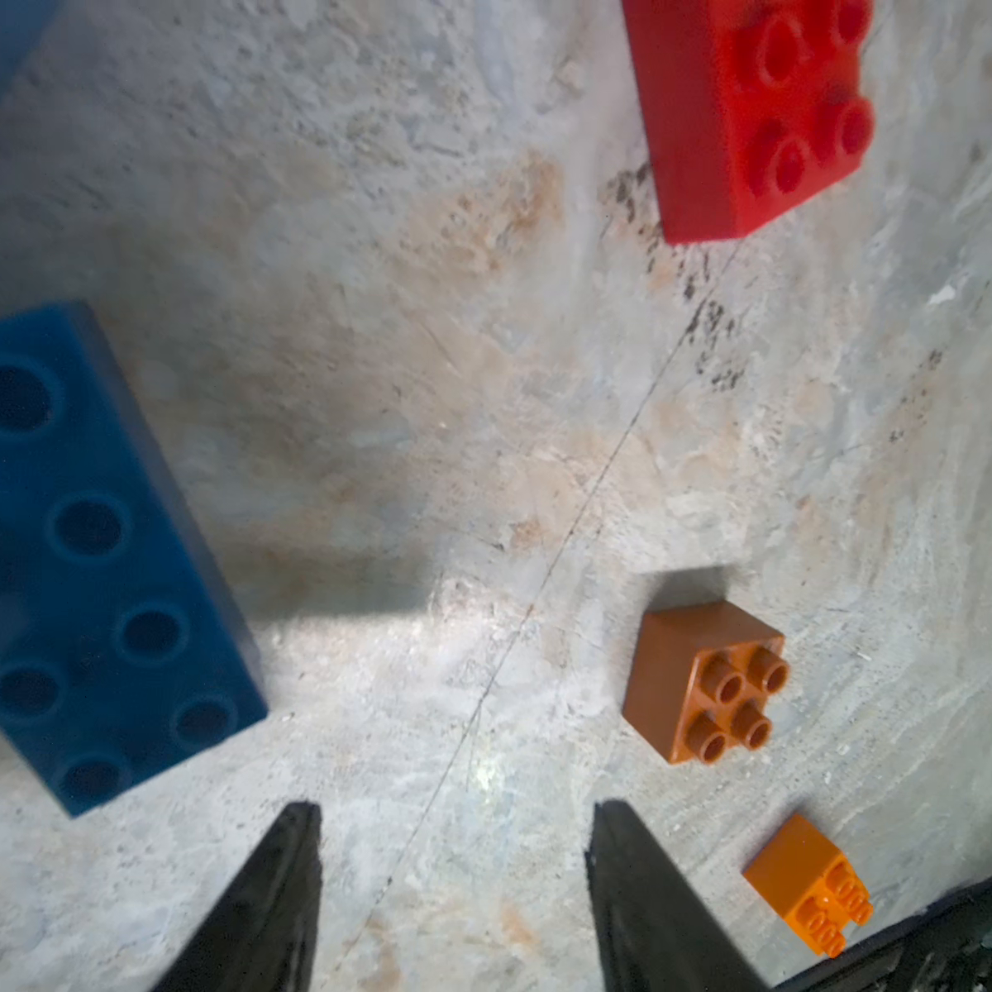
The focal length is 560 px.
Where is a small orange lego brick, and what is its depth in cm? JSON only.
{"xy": [803, 876], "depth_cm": 20.3}
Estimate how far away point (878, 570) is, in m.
0.188
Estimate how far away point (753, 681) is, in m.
0.141
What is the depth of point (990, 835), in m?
0.328
